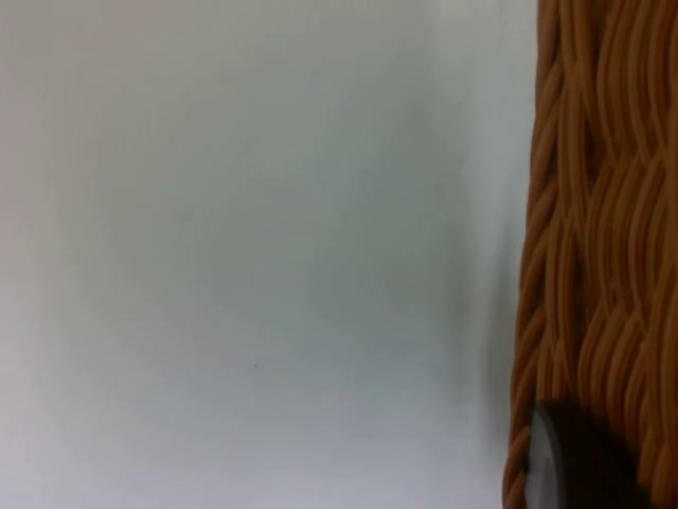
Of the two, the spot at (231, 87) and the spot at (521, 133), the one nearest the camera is the spot at (231, 87).
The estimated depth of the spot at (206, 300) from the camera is 33.4 cm.
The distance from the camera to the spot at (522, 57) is 42.0 cm.
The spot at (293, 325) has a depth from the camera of 35.0 cm.
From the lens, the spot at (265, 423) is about 34.0 cm away.
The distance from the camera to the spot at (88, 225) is 31.8 cm.
